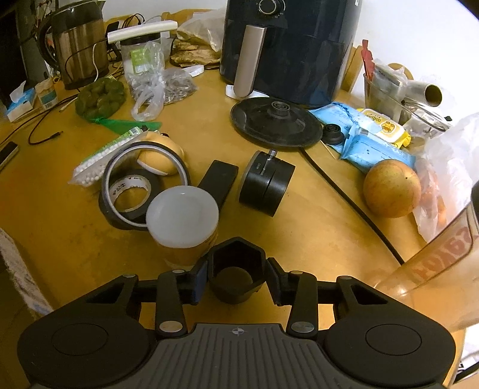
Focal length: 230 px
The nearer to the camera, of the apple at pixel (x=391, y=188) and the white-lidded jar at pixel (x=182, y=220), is the white-lidded jar.
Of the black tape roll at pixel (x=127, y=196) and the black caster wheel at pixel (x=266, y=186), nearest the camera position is the black caster wheel.
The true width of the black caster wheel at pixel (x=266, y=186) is 4.0 cm.
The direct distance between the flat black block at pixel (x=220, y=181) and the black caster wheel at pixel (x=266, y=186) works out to 6.2 cm.
